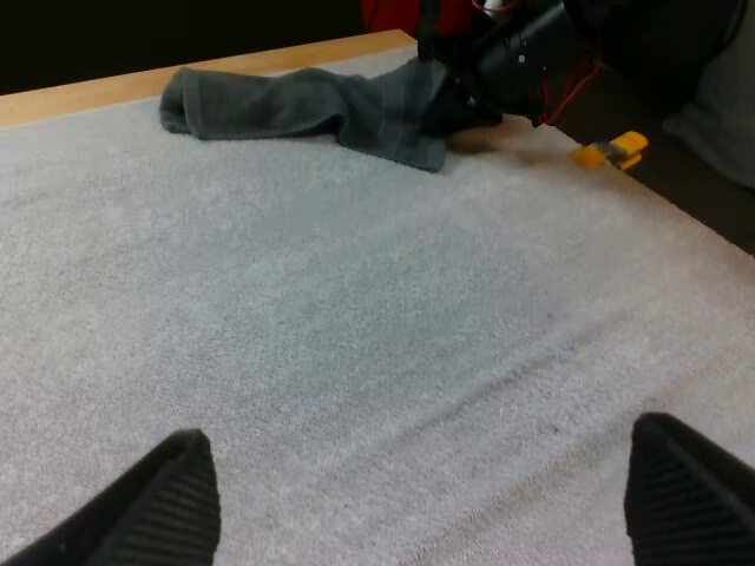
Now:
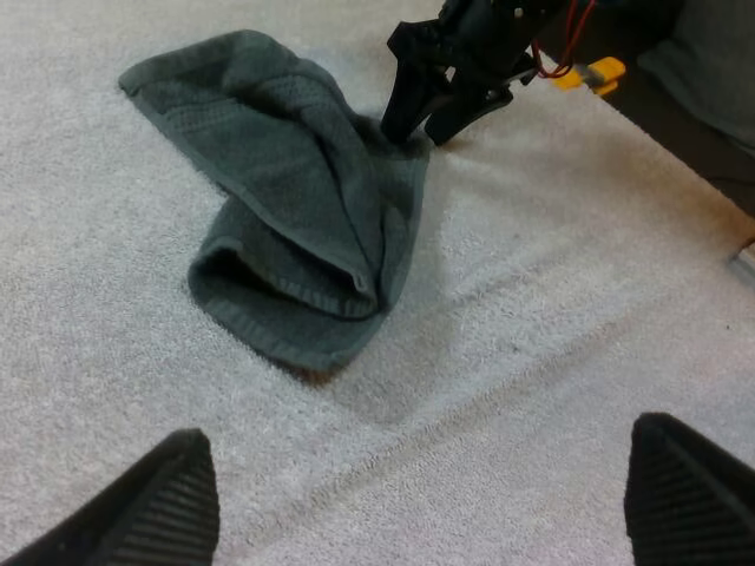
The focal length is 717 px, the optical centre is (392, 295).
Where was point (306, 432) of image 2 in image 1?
[352, 526]
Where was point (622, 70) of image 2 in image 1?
[644, 143]
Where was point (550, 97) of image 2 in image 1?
[574, 177]
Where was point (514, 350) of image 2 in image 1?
[555, 431]
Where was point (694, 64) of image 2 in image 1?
[719, 125]
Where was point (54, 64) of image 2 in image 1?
[107, 183]
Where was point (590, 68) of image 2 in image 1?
[612, 144]
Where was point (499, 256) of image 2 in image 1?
[534, 336]
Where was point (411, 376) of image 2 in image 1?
[453, 464]
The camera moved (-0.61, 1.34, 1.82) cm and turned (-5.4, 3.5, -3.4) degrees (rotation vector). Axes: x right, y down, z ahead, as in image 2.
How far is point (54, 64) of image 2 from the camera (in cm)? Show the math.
In image 1: (107, 183)
Lens distortion: small
Corrected for the turn = (107, 183) rotated by (5.4, -3.5, 3.4) degrees = (58, 89)
Disparity in y = 89 - 64 = 25 px
Pixels from centre = 89 - 295 = -206 px
Depth = (focal length × move down - pixels from centre × move ahead) / disparity = (717 × 1.34 - (-206) × 1.82) / 25 = (960.78 - (-374.92)) / 25 = 1335.7 / 25 = 53.4 cm
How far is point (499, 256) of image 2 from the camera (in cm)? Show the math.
In image 1: (534, 336)
Lens distortion: small
Corrected for the turn = (534, 336) rotated by (5.4, -3.5, 3.4) degrees = (488, 275)
Disparity in y = 275 - 256 = 19 px
Pixels from centre = 275 - 295 = -20 px
Depth = (focal length × move down - pixels from centre × move ahead) / disparity = (717 × 1.34 - (-20) × 1.82) / 19 = (960.78 - (-36.4)) / 19 = 997.18 / 19 = 52.5 cm
